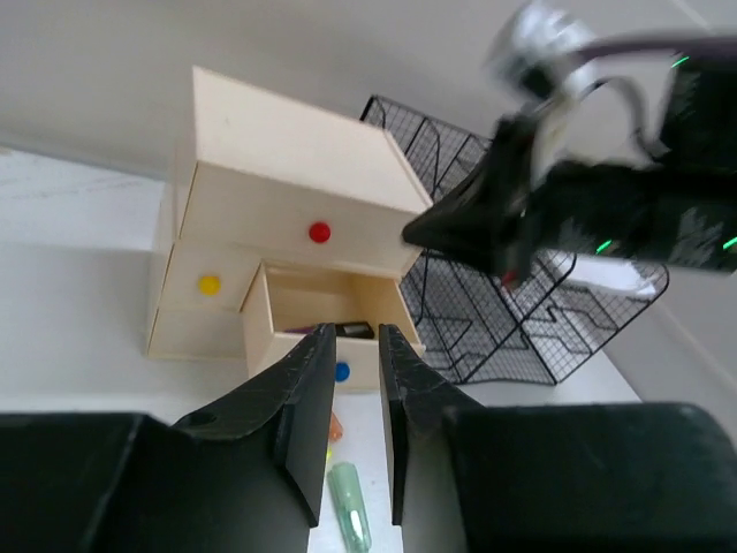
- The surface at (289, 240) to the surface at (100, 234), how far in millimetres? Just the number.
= 295
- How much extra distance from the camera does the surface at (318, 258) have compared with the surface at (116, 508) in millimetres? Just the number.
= 392
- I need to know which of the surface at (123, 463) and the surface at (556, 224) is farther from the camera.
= surface at (556, 224)
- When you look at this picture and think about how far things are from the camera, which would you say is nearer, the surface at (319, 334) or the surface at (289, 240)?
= surface at (319, 334)
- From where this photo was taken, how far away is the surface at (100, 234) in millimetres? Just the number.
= 544
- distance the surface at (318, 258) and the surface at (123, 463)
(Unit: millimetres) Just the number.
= 394
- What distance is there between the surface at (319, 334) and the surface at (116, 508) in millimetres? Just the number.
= 100
